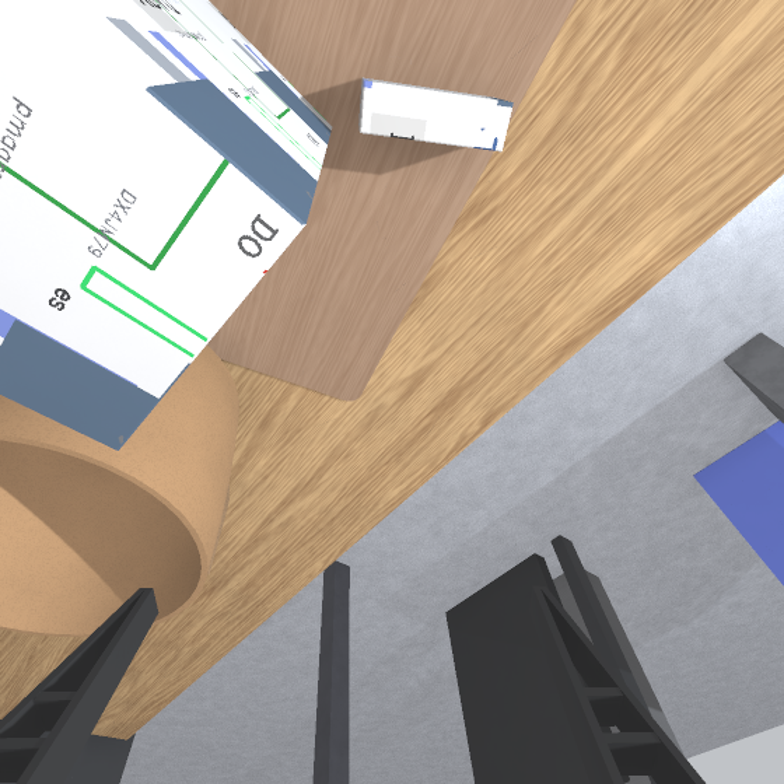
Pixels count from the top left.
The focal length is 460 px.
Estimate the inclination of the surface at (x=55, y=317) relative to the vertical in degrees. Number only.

90

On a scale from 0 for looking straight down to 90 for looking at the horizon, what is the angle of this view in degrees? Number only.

36

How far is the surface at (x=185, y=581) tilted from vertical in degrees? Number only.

1

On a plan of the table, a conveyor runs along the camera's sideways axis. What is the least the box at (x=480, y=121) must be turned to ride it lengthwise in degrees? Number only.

7

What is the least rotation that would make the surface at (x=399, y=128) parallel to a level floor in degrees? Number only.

0

